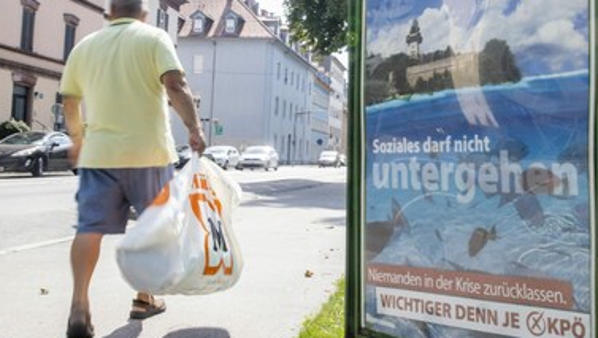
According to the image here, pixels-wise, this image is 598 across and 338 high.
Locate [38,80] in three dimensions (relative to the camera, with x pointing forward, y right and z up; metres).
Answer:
(32.28, -12.11, 4.15)

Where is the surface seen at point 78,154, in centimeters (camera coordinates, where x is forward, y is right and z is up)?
(384, -123, 8)

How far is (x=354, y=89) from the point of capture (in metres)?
2.82

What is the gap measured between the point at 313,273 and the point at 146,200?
2351 millimetres

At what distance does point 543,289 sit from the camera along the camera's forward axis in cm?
215

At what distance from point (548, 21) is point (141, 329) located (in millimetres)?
2772

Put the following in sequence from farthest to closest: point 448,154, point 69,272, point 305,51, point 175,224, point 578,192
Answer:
point 305,51 > point 69,272 > point 175,224 > point 448,154 > point 578,192

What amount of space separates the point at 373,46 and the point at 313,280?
3.06 meters

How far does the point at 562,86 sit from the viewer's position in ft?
6.92

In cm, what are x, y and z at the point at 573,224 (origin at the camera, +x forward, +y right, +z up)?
(208, 88, -18)

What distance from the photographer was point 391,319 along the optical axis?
8.71ft

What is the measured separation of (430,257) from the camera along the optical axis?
8.26 feet

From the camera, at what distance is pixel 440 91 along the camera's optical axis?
8.18 ft

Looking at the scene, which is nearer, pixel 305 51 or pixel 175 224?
pixel 175 224

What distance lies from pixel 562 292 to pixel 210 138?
58.9 meters

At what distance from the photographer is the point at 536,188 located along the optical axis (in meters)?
2.18

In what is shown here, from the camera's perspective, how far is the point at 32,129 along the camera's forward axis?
3127cm

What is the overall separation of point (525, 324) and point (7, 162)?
1989 cm

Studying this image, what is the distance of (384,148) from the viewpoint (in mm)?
2697

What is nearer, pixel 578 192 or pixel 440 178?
pixel 578 192

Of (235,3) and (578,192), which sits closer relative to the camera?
(578,192)

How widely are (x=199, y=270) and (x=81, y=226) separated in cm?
70

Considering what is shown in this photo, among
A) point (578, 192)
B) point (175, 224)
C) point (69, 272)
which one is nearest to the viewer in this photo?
point (578, 192)
